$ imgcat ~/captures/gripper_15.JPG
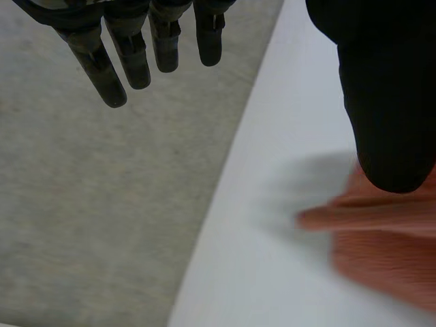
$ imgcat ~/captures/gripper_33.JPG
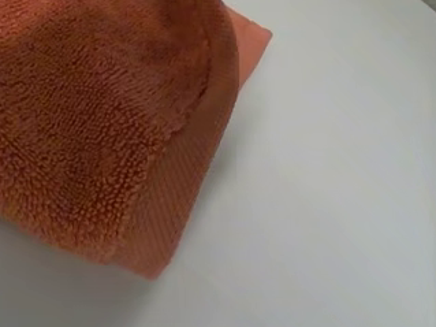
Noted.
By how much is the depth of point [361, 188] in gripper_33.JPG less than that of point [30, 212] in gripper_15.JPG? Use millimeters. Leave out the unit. 125
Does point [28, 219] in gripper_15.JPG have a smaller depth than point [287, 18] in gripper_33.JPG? No.
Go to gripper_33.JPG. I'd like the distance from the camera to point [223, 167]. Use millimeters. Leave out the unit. 257
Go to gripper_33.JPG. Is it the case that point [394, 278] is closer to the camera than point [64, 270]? No.
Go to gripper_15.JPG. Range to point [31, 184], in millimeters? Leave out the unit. 447
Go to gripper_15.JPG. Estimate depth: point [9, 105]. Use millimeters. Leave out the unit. 440
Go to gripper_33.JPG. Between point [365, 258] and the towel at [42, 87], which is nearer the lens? towel at [42, 87]
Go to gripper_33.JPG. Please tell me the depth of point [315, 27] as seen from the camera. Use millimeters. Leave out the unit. 403
